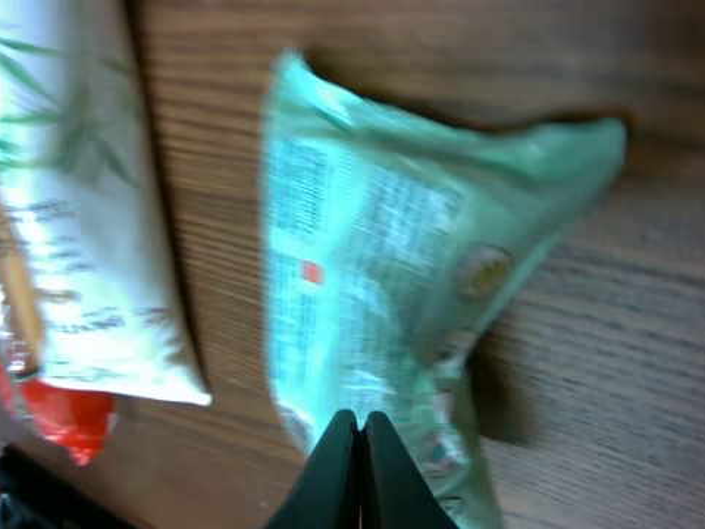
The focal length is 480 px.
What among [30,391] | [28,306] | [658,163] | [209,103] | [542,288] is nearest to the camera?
[658,163]

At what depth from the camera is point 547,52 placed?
0.098 meters

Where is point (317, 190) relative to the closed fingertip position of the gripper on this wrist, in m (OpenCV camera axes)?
(-0.009, -0.051, 0.012)

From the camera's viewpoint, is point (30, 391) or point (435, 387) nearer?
point (435, 387)

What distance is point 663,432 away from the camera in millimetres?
122

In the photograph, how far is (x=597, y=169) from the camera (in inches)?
3.78

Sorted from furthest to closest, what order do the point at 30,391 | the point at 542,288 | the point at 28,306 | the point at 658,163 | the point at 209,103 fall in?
1. the point at 30,391
2. the point at 28,306
3. the point at 209,103
4. the point at 542,288
5. the point at 658,163

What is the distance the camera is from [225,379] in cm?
21.4

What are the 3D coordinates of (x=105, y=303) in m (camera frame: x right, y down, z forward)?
(-0.087, 0.014, 0.168)

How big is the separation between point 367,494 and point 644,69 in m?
0.093

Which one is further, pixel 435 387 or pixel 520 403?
pixel 520 403

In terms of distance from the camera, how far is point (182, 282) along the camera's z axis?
19.7 cm

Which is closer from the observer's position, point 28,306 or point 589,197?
point 589,197

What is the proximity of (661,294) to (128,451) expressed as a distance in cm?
31.7

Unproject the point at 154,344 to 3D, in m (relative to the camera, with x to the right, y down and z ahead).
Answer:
(-0.079, 0.032, 0.190)

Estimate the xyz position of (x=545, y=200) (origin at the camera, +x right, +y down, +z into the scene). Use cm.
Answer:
(3.9, -1.3, 9.6)

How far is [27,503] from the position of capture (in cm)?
39.8

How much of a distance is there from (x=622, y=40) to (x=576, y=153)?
2.3 cm

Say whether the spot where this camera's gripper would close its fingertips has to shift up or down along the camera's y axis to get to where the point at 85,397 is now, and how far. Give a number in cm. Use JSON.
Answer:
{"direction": "down", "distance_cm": 3.2}

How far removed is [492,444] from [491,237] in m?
0.085

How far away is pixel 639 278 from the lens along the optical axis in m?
0.108

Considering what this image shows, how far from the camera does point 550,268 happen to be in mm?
118

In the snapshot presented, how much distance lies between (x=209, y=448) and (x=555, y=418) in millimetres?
183

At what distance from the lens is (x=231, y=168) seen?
0.510 feet

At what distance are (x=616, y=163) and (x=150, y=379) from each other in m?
0.190

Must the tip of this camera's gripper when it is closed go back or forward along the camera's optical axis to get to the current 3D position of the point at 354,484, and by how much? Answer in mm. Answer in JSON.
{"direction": "back", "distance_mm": 22}

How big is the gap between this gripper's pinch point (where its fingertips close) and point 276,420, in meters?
0.122
